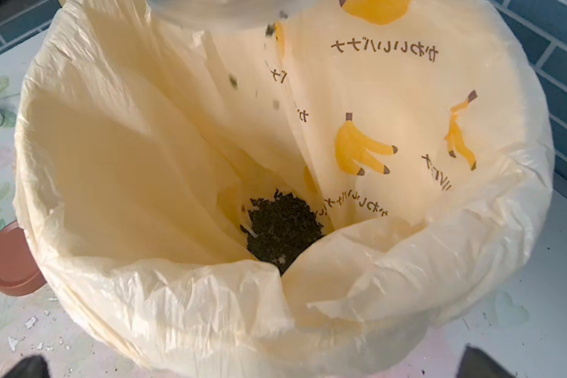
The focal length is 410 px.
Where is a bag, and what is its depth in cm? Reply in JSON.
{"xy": [371, 106], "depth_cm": 33.6}
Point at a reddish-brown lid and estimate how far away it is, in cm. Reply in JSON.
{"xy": [11, 269], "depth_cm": 47.3}
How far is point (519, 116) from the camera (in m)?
0.20
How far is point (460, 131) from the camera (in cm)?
24.8
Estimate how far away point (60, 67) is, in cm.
24.0
